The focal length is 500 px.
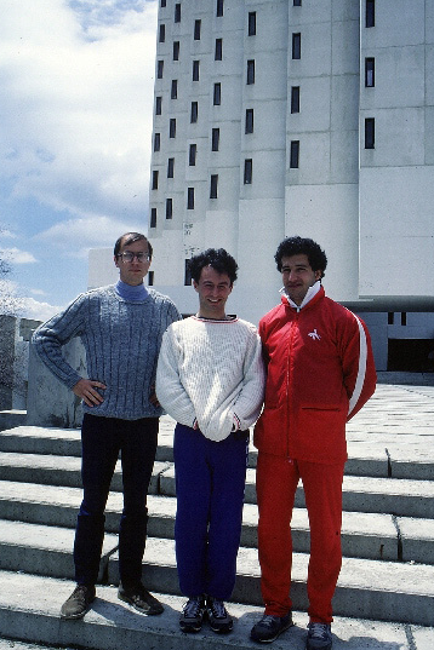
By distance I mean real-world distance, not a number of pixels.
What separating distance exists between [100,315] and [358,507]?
7.16 feet

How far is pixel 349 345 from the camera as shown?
8.01 ft

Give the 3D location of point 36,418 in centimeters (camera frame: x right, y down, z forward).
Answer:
(-182, 94, 506)

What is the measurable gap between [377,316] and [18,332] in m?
21.4

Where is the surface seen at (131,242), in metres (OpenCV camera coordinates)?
(-0.47, -0.45, 2.74)

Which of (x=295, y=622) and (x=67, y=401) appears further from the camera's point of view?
(x=67, y=401)

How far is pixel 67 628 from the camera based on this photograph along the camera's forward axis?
259 cm

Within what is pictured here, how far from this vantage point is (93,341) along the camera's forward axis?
2743mm

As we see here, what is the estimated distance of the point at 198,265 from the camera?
264 centimetres

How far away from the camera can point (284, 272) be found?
2628 mm

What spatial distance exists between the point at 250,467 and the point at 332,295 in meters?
20.2

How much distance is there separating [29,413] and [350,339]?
378 cm

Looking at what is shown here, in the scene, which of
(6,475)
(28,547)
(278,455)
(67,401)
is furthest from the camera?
(67,401)

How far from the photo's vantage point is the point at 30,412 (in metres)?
5.09

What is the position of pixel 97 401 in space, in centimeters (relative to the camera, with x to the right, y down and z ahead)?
(-62, 40, 260)

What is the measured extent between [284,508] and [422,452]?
2058 millimetres

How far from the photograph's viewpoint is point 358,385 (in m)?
2.46

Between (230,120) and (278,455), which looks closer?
(278,455)

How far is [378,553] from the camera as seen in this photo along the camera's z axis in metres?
3.02

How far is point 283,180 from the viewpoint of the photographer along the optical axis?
2531 cm

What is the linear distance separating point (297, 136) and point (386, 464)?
2279 centimetres

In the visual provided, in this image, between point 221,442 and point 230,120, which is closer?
point 221,442

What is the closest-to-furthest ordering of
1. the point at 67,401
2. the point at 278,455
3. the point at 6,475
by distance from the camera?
the point at 278,455, the point at 6,475, the point at 67,401
